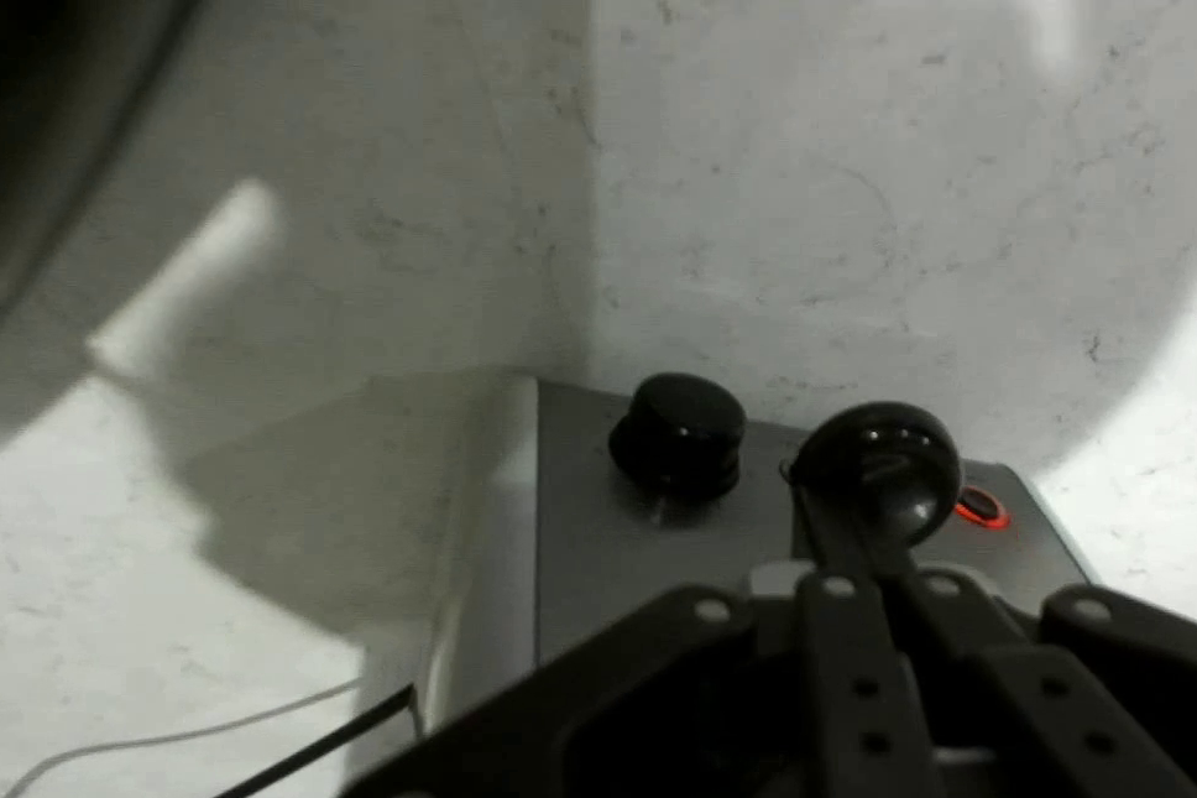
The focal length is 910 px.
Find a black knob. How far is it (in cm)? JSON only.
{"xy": [679, 431], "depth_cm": 18.6}
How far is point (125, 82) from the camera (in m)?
0.180
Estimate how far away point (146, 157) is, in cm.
19.1
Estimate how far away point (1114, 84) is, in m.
0.195
